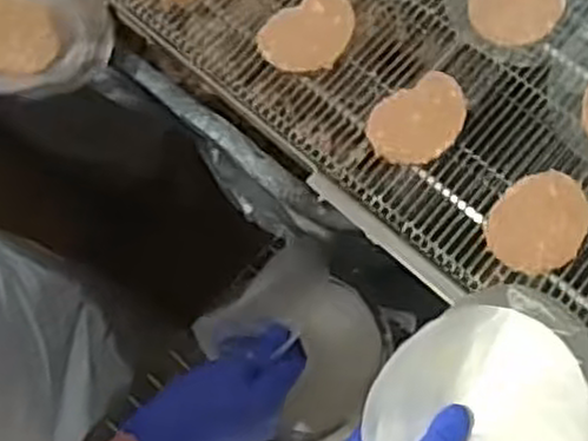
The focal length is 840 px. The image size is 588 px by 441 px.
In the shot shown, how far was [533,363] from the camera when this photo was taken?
452 mm

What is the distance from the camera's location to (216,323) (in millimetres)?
722

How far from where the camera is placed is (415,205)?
0.585 meters

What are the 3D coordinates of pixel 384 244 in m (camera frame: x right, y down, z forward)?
(0.063, 0.016, 0.580)

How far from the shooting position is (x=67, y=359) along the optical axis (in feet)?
2.786

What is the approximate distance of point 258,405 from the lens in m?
0.686

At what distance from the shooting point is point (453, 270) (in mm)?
566

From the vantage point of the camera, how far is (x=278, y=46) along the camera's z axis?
0.630 metres

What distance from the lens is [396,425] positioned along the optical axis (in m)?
0.462

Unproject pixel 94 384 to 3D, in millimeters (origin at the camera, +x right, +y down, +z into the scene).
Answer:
(-169, 147, 878)

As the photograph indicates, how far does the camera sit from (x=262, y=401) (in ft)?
2.255

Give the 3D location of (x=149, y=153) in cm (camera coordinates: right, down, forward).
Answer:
(-22.0, -11.4, 149.4)
